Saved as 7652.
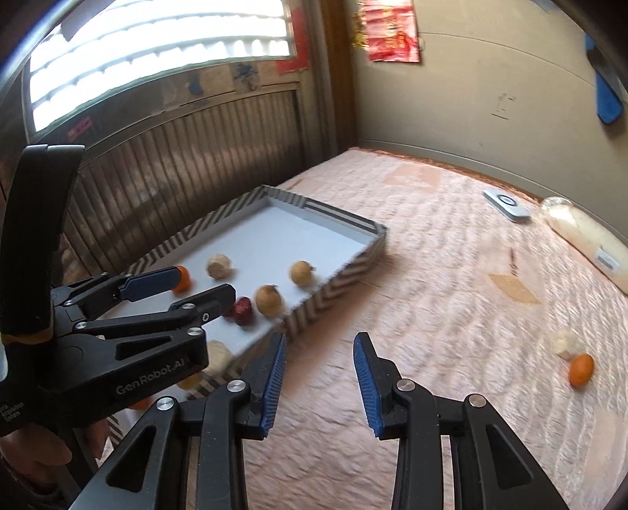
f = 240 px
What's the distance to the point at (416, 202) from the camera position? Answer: ~13.8 inches.
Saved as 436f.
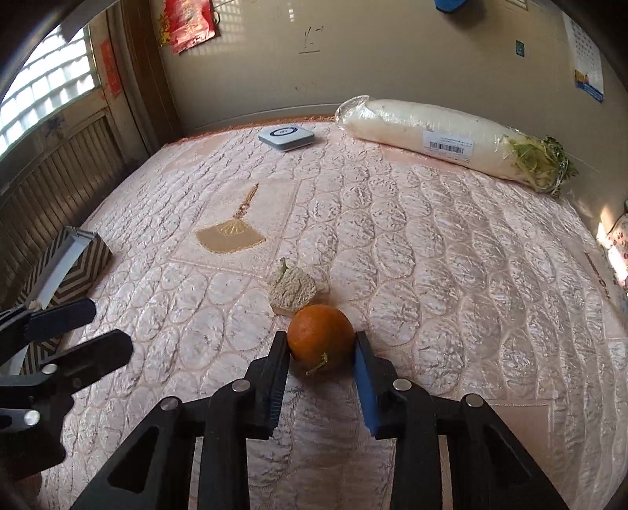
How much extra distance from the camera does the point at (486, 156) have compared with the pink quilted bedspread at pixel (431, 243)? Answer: ~1.2 inches.
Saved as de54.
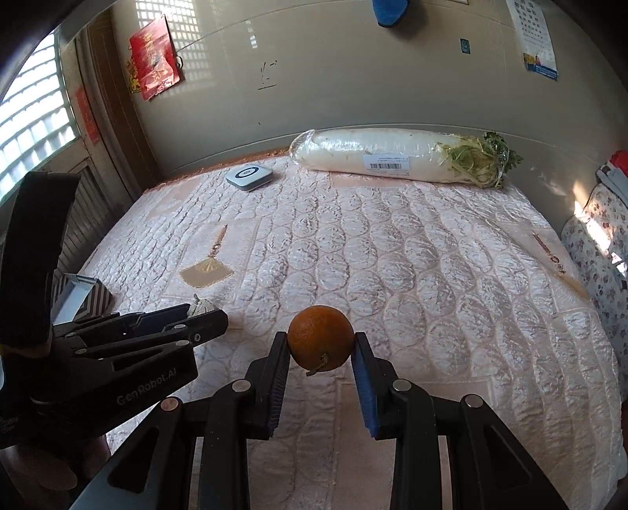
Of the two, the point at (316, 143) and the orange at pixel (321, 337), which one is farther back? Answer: The point at (316, 143).
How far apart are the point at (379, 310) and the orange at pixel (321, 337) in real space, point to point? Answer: ~3.3 inches.
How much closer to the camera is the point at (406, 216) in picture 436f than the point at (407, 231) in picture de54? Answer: 1.5 inches.
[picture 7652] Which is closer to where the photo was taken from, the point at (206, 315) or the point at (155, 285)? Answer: The point at (206, 315).
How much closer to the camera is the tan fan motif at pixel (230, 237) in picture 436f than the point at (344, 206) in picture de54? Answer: 3.1 inches.
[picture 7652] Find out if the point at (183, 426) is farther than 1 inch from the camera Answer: Yes.
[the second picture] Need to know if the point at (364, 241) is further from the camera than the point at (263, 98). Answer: No.
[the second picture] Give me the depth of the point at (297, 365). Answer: ~4.8 inches.
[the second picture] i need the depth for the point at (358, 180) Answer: ~9.1 inches.
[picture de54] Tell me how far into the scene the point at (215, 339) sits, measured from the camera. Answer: ~7.2 inches.
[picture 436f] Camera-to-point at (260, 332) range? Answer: ~5.4 inches.
